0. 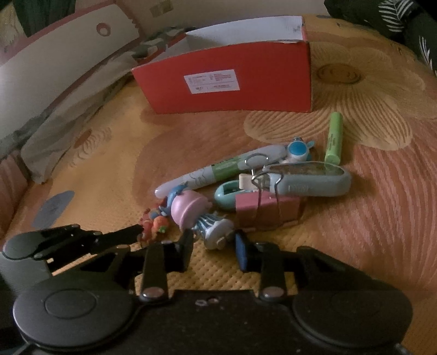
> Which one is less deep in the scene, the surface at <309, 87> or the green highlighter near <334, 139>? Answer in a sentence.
Of the surface at <309, 87> and the green highlighter near <334, 139>, nearest the camera position is the green highlighter near <334, 139>.
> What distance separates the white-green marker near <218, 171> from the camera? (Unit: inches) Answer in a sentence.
Measured from the camera, the white-green marker near <218, 171> is 7.7 in away.
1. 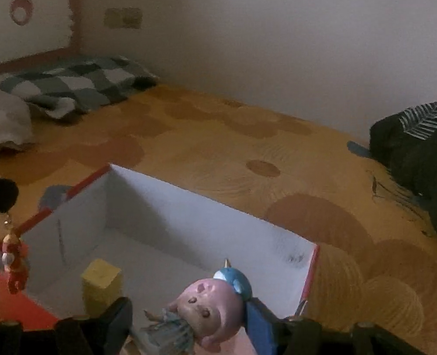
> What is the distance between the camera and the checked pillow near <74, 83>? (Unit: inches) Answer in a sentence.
The range from the camera to the checked pillow near <74, 83> is 33.8 in.
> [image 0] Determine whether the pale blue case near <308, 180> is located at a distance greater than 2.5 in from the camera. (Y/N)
Y
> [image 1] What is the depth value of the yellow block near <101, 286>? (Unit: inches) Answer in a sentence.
The yellow block near <101, 286> sits 11.0 in from the camera.
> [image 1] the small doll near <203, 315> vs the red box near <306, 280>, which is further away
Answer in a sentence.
Of the small doll near <203, 315> and the red box near <306, 280>, the camera is farther from the red box.
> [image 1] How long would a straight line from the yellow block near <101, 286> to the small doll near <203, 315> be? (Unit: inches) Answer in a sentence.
The real-world distance between the yellow block near <101, 286> and the small doll near <203, 315> is approximately 7.4 in.
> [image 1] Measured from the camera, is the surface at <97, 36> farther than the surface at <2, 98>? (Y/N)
Y
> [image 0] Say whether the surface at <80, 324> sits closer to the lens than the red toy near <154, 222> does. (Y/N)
Y
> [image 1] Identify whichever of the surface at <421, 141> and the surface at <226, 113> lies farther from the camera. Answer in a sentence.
Depth comparison of the surface at <421, 141> and the surface at <226, 113>: the farther is the surface at <226, 113>.
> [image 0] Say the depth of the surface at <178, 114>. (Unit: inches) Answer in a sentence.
The depth of the surface at <178, 114> is 13.2 in.
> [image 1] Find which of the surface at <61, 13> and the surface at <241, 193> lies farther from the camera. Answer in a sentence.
Between the surface at <241, 193> and the surface at <61, 13>, the one that lies farther from the camera is the surface at <61, 13>.
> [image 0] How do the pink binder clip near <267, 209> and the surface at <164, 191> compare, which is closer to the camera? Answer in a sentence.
Of the surface at <164, 191> and the pink binder clip near <267, 209>, the one nearer the lens is the pink binder clip near <267, 209>.
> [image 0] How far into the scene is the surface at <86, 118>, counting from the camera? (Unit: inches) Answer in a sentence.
The scene depth at the surface at <86, 118> is 21.6 in.
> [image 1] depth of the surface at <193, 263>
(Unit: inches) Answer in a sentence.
The surface at <193, 263> sits 16.4 in from the camera.
